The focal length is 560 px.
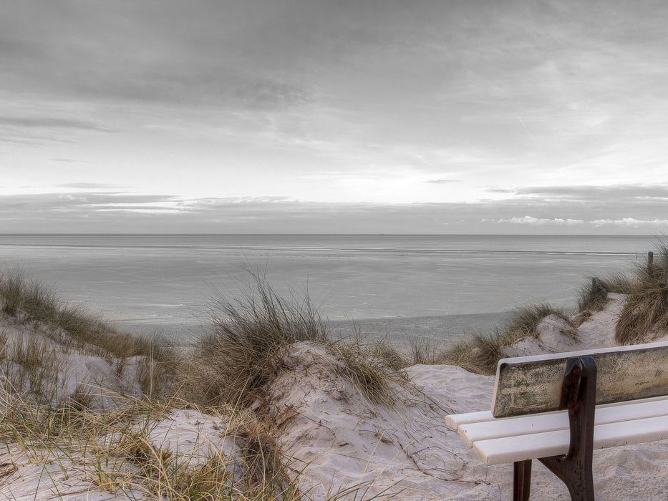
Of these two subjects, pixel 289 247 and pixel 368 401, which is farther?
pixel 289 247

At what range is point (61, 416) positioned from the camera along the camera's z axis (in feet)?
11.0

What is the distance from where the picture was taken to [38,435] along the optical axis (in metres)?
2.97

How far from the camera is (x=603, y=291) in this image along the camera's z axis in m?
11.2

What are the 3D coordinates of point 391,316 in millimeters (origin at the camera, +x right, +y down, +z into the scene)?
(1313, 1484, 12505)

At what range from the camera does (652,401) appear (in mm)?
2503

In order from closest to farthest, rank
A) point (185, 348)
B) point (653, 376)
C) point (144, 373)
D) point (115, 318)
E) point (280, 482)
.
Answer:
point (653, 376) → point (280, 482) → point (144, 373) → point (185, 348) → point (115, 318)

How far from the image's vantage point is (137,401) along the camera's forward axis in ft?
12.3

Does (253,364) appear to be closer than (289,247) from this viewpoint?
Yes

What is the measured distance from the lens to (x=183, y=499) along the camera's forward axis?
2329mm

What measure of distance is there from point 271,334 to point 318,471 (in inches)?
60.3

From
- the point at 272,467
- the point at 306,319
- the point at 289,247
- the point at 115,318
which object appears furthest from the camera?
the point at 289,247

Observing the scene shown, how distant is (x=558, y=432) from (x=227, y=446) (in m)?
1.96

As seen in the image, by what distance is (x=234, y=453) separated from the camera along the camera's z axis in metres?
3.27

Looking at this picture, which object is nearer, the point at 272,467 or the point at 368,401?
the point at 272,467

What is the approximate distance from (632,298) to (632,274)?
571 cm

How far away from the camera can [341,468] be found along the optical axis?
3238mm

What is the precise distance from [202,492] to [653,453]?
9.79 feet

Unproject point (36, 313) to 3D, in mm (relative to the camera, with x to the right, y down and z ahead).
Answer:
(-3918, 850, 8092)

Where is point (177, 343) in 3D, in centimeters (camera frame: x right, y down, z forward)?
(-232, 142, 889)

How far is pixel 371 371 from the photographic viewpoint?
4153 mm

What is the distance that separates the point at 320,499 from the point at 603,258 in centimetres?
3813

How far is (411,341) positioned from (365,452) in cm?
600
